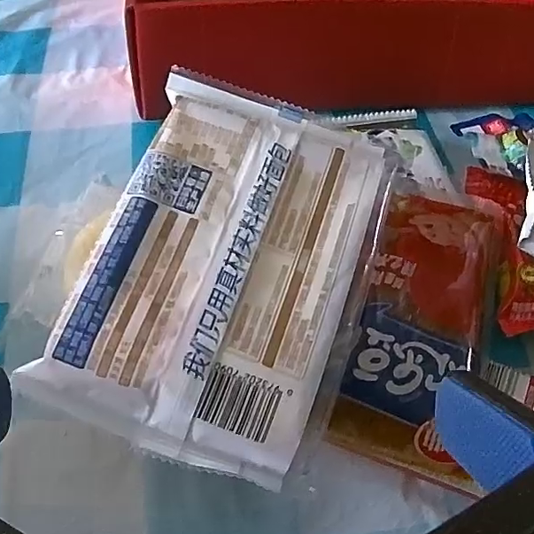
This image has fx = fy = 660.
Q1. Hit the empty red box located at (371, 13) sideways toward the nearest side edge of the frame. Which way is that, left or right?
A1. right

Q2. Is a leftward sweep from the image centre the one that risks meeting the empty red box located at (371, 13)?
A2. no

